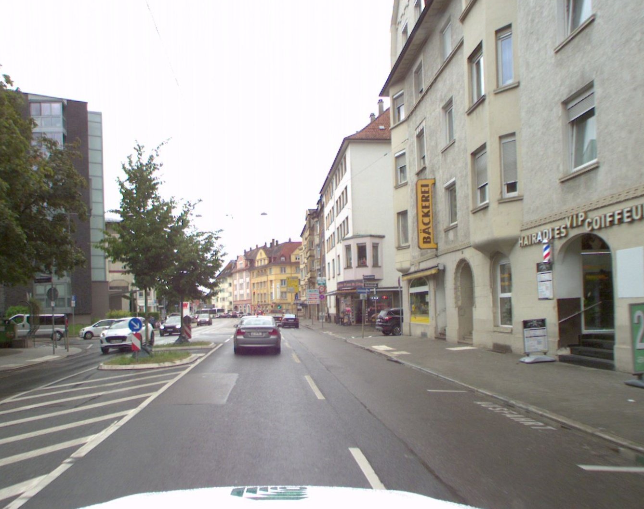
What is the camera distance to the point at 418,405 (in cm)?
758

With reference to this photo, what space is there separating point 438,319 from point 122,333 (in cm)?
1420

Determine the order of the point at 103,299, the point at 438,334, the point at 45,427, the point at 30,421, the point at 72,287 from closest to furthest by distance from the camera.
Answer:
1. the point at 45,427
2. the point at 30,421
3. the point at 438,334
4. the point at 72,287
5. the point at 103,299

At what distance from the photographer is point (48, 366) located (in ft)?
49.2

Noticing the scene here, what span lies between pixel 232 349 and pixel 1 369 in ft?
26.9

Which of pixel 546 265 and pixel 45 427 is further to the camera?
pixel 546 265

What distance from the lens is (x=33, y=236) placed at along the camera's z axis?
19.7 m

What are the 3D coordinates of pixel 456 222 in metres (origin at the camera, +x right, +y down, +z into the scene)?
(5.02, -1.10, 19.23)

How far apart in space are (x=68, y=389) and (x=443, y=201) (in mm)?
16235

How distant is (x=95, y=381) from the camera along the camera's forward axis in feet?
34.0

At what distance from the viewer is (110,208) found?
14.1 meters

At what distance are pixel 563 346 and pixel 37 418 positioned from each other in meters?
12.2

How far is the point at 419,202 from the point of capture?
70.2 ft

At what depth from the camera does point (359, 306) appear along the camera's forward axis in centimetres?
4863

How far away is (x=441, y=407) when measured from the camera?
7490mm

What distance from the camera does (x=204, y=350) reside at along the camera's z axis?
1797cm

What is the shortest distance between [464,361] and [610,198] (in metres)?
5.35

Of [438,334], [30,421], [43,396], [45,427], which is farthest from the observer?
[438,334]

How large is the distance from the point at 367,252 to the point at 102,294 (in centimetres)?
2598

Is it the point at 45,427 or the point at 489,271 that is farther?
the point at 489,271

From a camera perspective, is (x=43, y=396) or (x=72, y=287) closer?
(x=43, y=396)

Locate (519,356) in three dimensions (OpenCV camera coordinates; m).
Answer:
(5.44, 2.91, 13.78)

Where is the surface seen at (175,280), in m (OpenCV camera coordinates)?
(-6.53, 1.14, 19.83)
